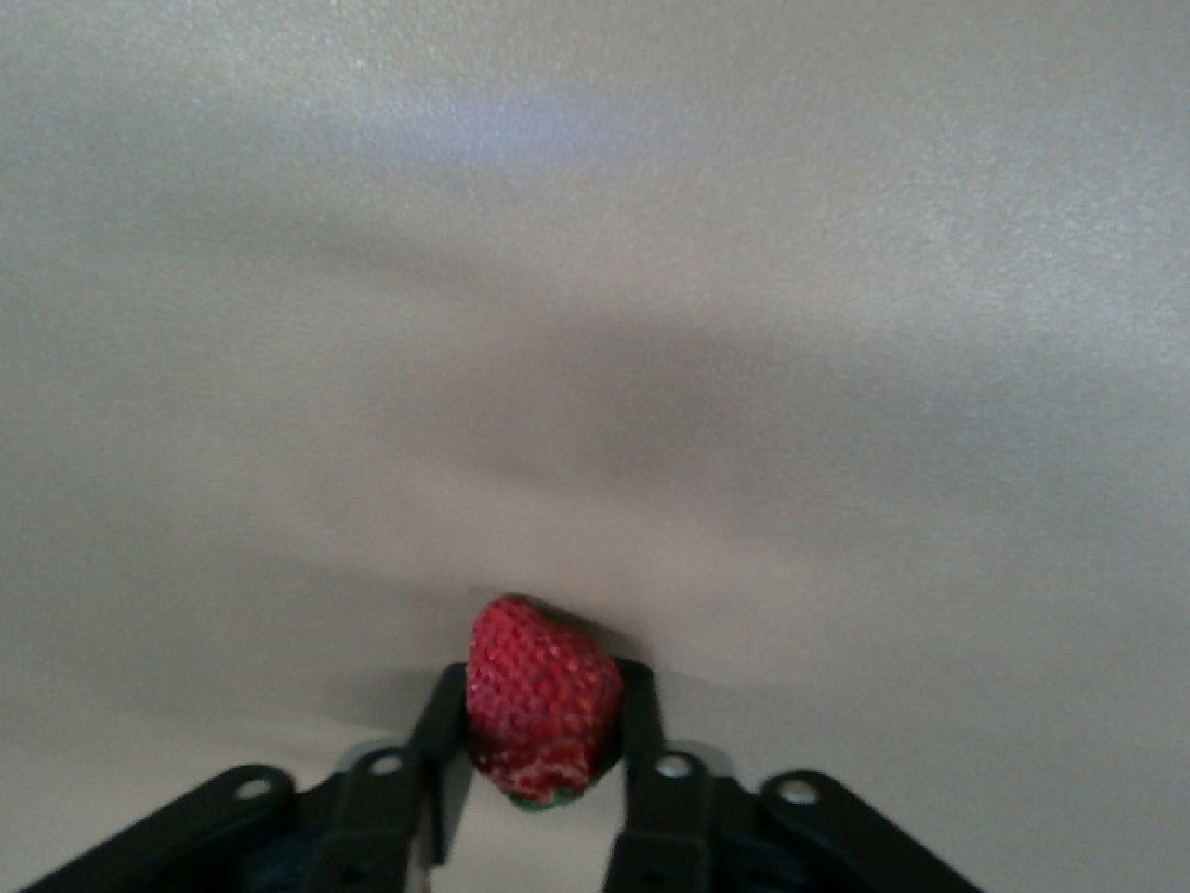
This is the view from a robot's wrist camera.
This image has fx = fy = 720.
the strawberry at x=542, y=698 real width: 1.2 in.
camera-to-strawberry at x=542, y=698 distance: 5.1 in.
